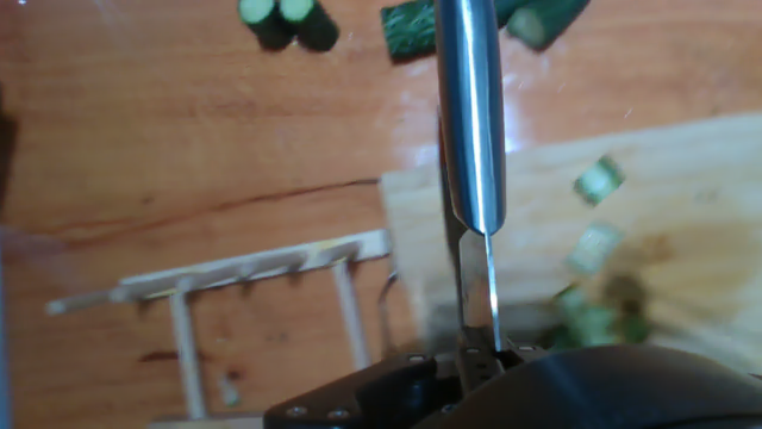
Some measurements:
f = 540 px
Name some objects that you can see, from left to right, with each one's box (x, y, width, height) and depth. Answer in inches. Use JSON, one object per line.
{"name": "white rack", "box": [46, 230, 345, 189], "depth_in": 16.2}
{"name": "green cucumber piece", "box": [381, 0, 55, 61], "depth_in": 14.8}
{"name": "wooden cutting board", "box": [382, 113, 380, 260], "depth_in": 14.2}
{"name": "green cucumber piece", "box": [549, 325, 32, 27], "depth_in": 14.7}
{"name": "cucumber slice", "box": [554, 284, 34, 29], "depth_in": 14.7}
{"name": "cucumber slice", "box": [566, 222, 58, 53], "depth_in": 14.6}
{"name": "cucumber slice", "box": [570, 306, 52, 41], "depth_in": 14.3}
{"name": "cucumber slice", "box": [574, 156, 51, 50], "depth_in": 14.6}
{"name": "green cucumber piece", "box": [617, 316, 34, 27], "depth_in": 14.5}

